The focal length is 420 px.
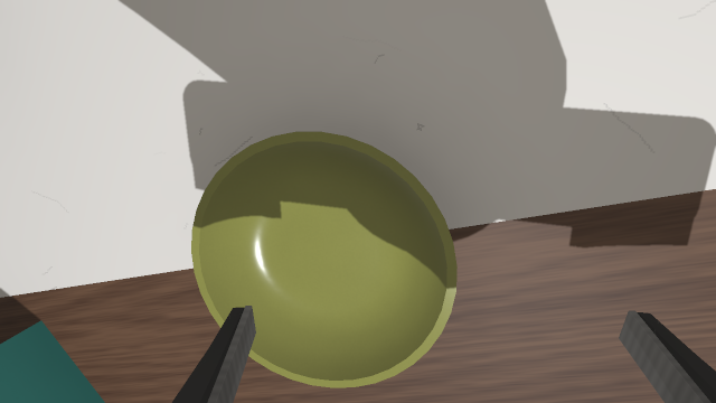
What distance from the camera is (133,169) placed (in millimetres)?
165

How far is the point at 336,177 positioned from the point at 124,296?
0.375ft

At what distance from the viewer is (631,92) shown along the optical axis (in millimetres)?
123

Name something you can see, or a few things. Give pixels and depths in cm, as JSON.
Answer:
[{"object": "bowl", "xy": [326, 258], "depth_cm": 15.4}]

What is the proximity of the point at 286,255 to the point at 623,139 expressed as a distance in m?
0.118

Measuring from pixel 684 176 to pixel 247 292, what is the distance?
5.87 inches

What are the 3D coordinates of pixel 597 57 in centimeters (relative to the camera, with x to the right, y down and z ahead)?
(7.0, -4.2, 12.3)

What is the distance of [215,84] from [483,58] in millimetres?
92

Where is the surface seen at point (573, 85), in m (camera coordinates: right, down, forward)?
(0.065, -0.035, 0.126)

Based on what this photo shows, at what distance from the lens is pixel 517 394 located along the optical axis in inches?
6.20

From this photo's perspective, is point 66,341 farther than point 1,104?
Yes

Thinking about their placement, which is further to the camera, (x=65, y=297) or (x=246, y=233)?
(x=65, y=297)

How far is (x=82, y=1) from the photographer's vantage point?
0.151 m

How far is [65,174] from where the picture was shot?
173 mm

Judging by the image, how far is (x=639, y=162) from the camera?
12.8 centimetres

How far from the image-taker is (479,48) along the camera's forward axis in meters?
0.129

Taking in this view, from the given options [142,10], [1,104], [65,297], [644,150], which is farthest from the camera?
[65,297]

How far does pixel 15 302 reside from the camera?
0.199 metres
